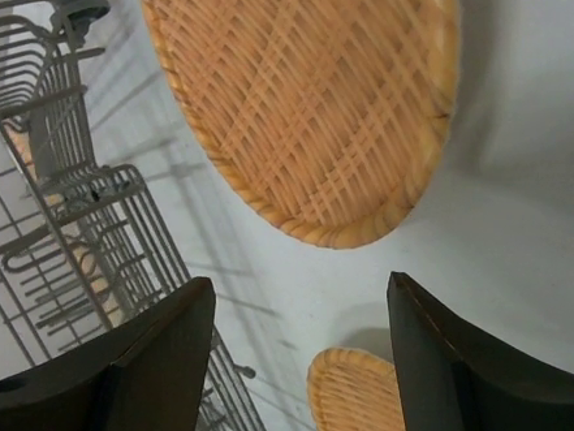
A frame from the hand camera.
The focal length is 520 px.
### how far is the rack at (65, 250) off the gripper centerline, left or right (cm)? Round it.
Close to 13 cm left.

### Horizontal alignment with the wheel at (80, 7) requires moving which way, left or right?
Pretty sure it's left.

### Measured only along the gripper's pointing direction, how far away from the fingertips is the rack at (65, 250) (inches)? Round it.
3 in from the fingertips.

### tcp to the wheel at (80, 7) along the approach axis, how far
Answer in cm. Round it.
That'd be 21 cm.

